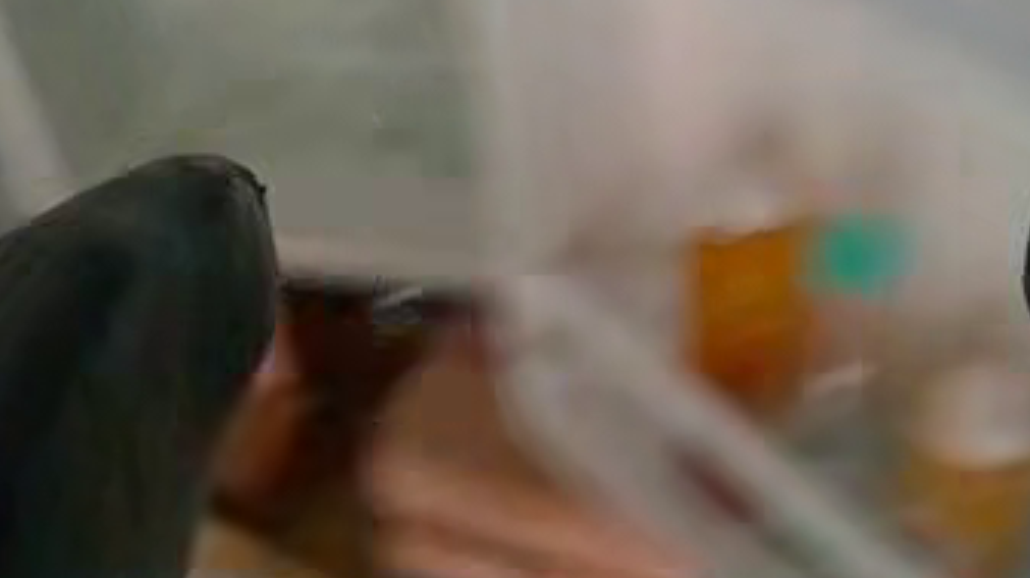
**Give me a length estimate for the bottle seen at (747, 249). [m] Reply in plain English.**
My estimate is 0.112m.

**What width must the gripper clear to close on the bottle seen at (747, 249)? [m] Reply in plain English.**
About 0.049m.

**How far is the bottle seen at (747, 249) from me, looking through this camera? [m] Reply in plain English.**
It's roughly 0.507m from the lens.

